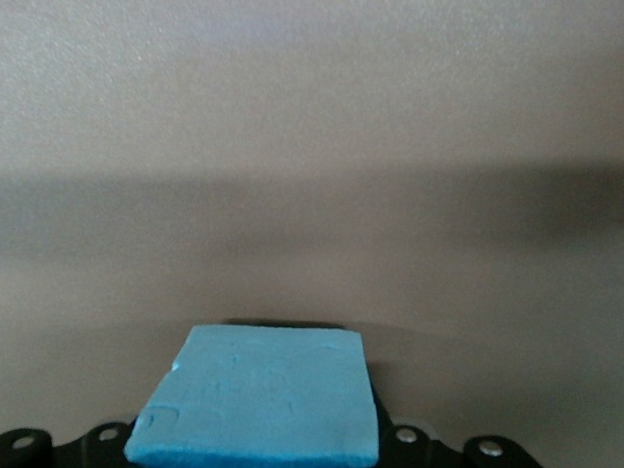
**Which one is farther, camera-wise: point 618,114 or the light blue block near 258,400?**
point 618,114

**Please report the distance between the lens and point 428,9. Answer in millimetres.**
137

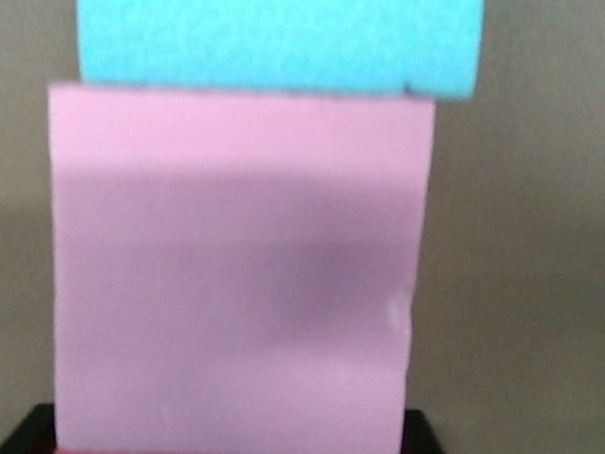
**Which one is farther, camera-wise: point 174,203 or point 525,270?**
point 525,270

**Please report the distance between the lens and the matte pink foam cube near 232,287. Answer in millimetres.**
101

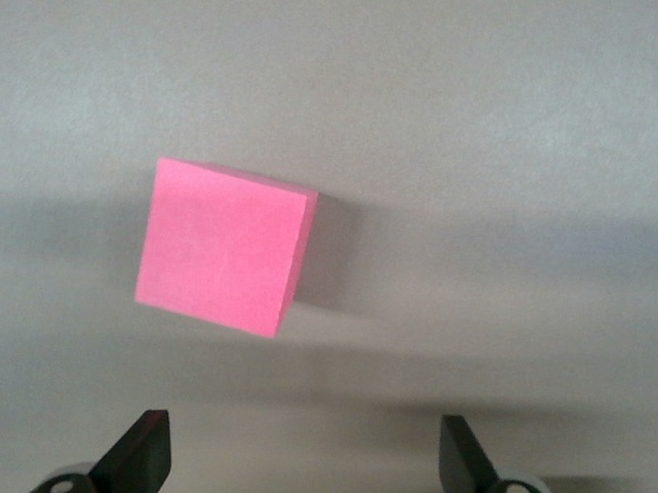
**Which one is farther, camera-wise: point 420,248 or the red block near 228,245?**
point 420,248

**Please report the distance between the lens and point 511,103. Answer in millimetres.**
221

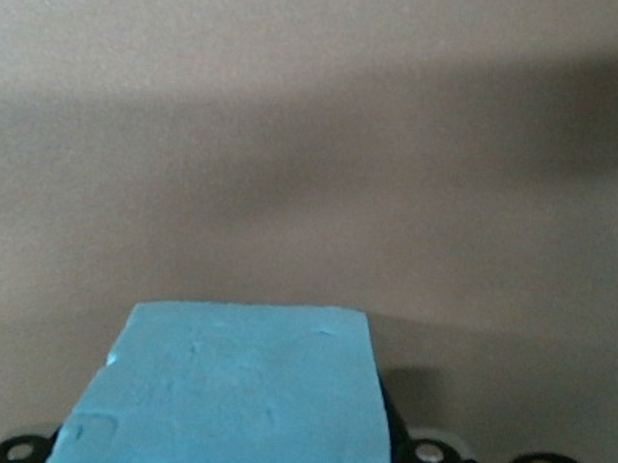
**Which one is farther, camera-wise: the light blue block near 225,405 or point 455,249?**
point 455,249

**Please report the distance between the lens and point 249,189. Answer in millimetres.**
141

